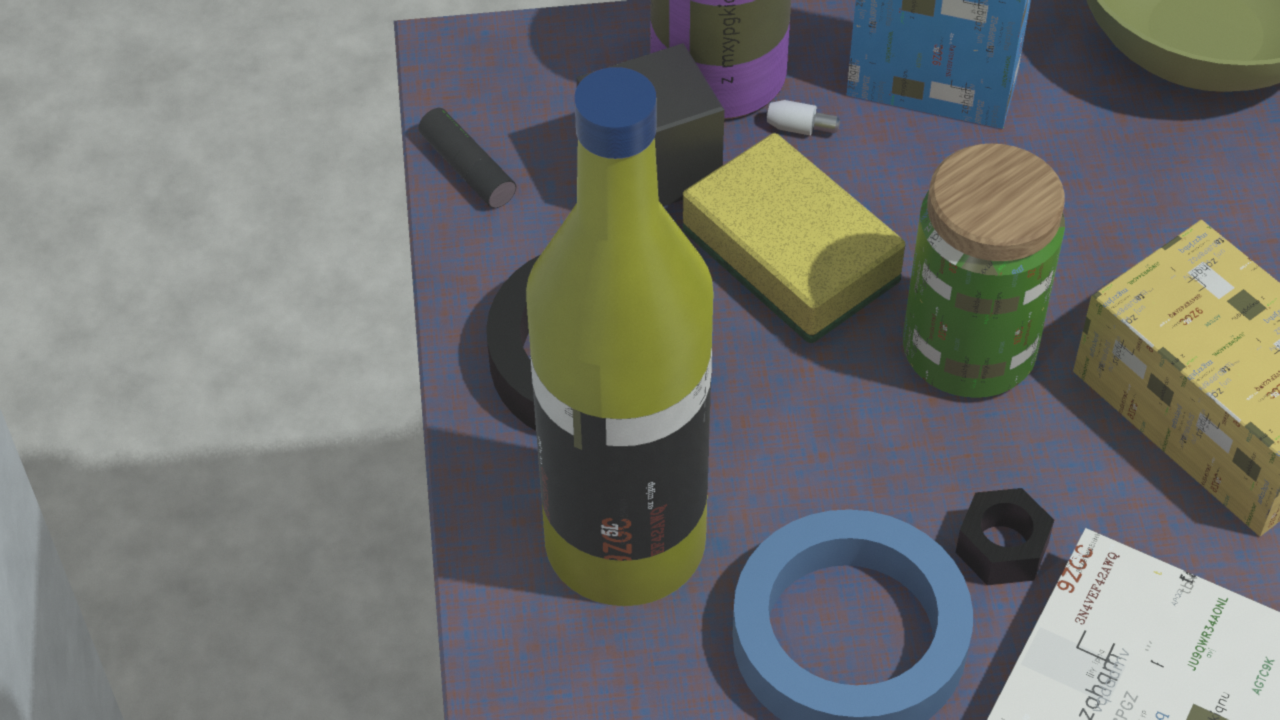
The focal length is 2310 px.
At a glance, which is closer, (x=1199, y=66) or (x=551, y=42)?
(x=1199, y=66)

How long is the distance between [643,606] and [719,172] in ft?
0.794

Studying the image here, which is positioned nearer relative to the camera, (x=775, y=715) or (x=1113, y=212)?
(x=775, y=715)

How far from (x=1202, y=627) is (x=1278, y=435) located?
95 mm

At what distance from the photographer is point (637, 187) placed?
0.867m

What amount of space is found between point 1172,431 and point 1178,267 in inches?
3.08

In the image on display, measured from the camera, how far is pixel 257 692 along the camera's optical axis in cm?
202.7

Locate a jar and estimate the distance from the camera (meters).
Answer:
(983, 269), 1.050 meters

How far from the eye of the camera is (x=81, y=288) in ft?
7.537

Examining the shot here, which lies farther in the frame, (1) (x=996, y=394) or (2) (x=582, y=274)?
(1) (x=996, y=394)

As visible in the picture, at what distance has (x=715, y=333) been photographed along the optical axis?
3.800 ft

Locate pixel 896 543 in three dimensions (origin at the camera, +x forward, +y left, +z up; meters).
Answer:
(1.056, -0.117, -0.084)

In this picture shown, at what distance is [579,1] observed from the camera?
2531 mm

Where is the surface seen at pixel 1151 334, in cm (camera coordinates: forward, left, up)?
(107.8, -23.9, 1.2)

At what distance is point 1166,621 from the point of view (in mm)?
1028

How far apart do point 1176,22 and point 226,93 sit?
1.389 meters

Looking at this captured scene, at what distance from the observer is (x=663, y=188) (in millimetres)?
1195

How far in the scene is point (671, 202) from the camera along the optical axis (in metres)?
1.206
